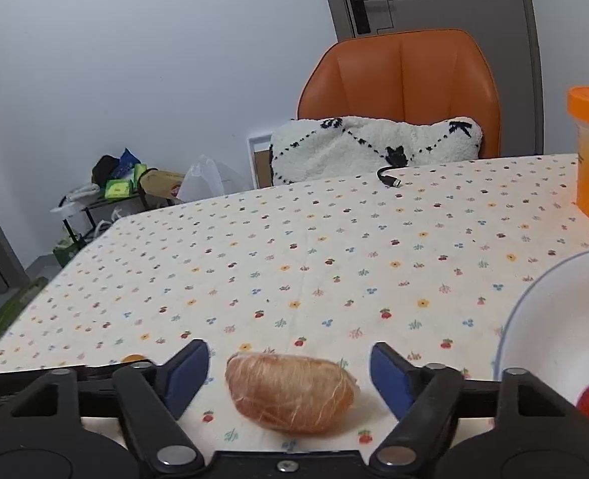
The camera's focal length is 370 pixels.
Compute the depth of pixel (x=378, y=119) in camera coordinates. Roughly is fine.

Approximately 0.75 meters.

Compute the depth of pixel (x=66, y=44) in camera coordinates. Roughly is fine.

Approximately 1.51 meters.

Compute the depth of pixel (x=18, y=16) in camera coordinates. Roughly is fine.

Approximately 1.42 meters.

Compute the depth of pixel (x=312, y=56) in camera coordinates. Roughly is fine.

Approximately 1.45 meters.

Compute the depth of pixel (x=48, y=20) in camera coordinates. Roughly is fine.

Approximately 1.44 meters.

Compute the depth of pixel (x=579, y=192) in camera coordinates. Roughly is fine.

Approximately 0.27 meters.

